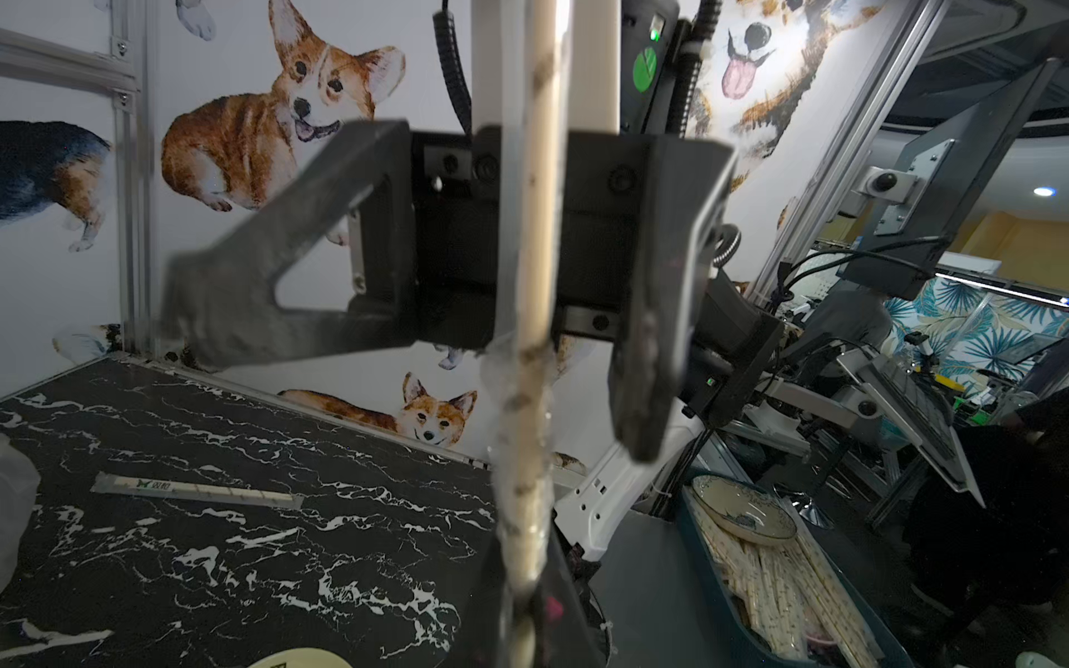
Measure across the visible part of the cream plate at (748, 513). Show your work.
Physical size ≈ 18.6 cm
Opposite edges: (695, 492), (796, 531)
Apparent size = sqrt((796 - 695)^2 + (531 - 492)^2) = 108 px
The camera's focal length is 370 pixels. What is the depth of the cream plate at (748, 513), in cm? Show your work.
Depth = focal length * physical size / apparent size = 370 * 18.6 / 108 = 63.7 cm
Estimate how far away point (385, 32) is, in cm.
54.4
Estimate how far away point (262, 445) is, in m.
0.573
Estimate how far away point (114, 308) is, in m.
0.637
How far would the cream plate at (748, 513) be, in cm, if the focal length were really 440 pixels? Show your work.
Depth = focal length * physical size / apparent size = 440 * 18.6 / 108 = 75.8 cm
